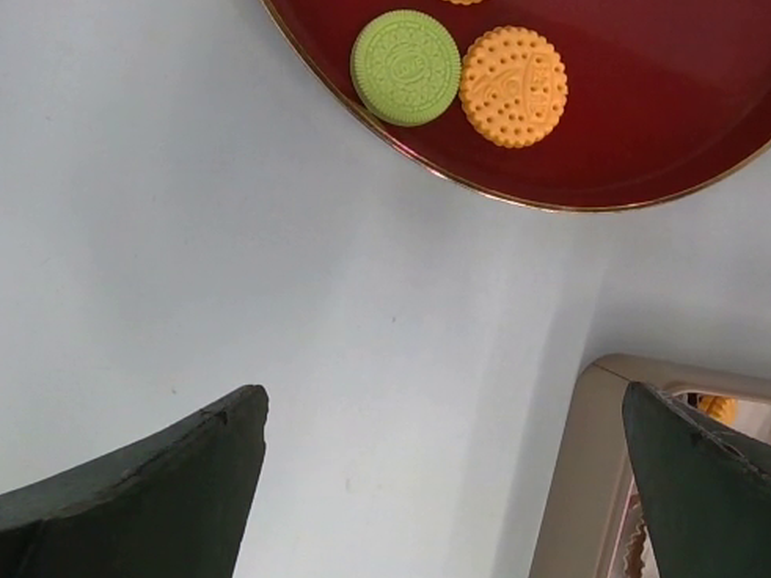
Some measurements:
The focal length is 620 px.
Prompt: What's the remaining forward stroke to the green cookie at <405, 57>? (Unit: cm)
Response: 15.7 centimeters

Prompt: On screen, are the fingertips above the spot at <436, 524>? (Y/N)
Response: Y

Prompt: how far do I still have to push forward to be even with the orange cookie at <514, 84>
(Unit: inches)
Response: 6.2 inches

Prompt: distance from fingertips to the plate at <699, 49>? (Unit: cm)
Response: 23.2 centimeters

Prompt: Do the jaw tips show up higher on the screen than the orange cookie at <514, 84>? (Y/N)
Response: N

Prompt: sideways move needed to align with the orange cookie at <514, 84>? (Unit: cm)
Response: Right by 2.9 centimeters

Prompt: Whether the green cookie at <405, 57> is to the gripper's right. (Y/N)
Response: N

